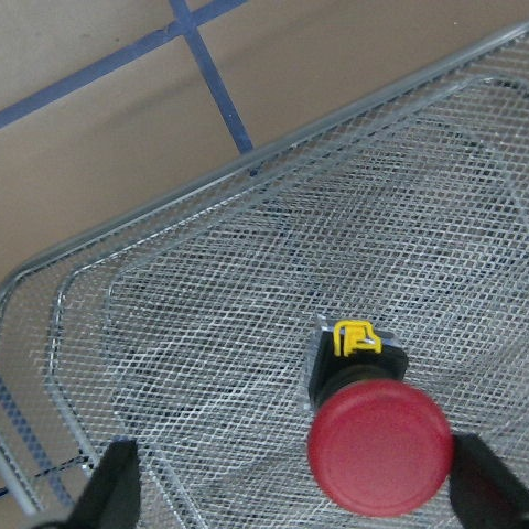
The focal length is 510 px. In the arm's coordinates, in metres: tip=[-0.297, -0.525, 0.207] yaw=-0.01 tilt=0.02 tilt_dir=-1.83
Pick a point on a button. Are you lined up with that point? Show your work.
Button: pixel (378, 446)
Where the gripper would land: (272, 315)
Error right in the image ≈ 0.023 m
Error up in the image ≈ 0.011 m (measured parallel to the ground, though from here the point appears below the landing spot)
Image right, in the arm's axes = (cos(yaw), sin(yaw)) = (cos(-0.01), sin(-0.01)) = (1.000, -0.010)
Image up, in the arm's axes = (-sin(yaw), cos(yaw)) = (0.010, 1.000)
Move = error right × image right + error up × image up = 0.023 × (1.000, -0.010) + 0.011 × (0.010, 1.000) = (0.023, 0.011) m
Target = tip + move = (-0.297, -0.525) + (0.023, 0.011) = (-0.274, -0.514) m
Length of the move = √(0.023² + 0.011²) = 0.025 m
Lined up (within 0.02 m)? 0.025 ≥ 0.02, so no
